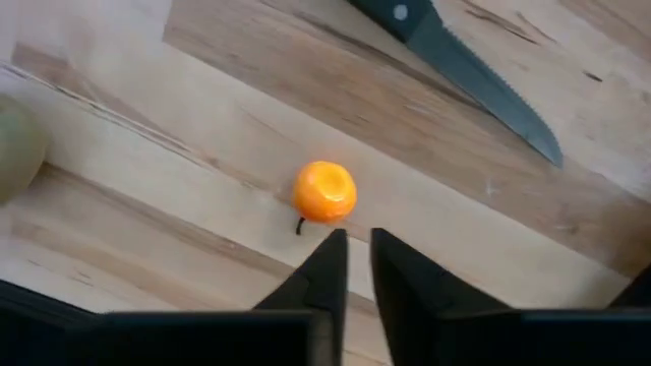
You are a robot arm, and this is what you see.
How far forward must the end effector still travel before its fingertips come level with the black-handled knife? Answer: 0.067 m
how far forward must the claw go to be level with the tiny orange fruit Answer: 0.050 m
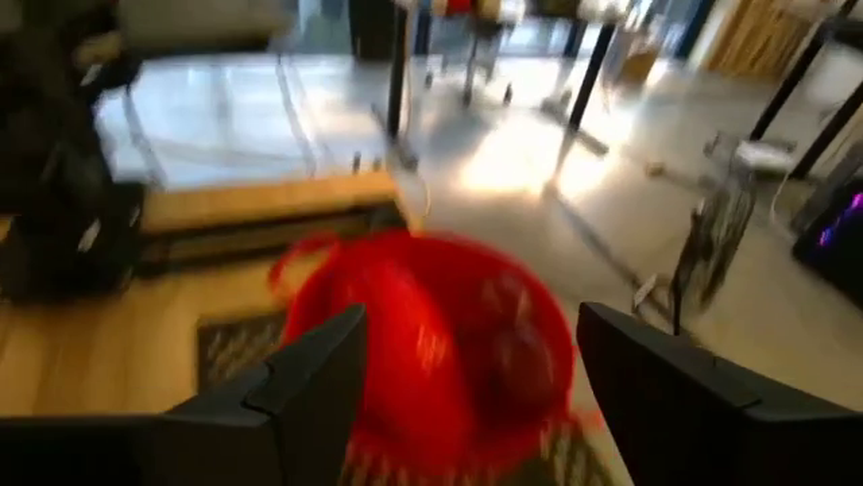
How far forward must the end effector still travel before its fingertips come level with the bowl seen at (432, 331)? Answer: 0.110 m
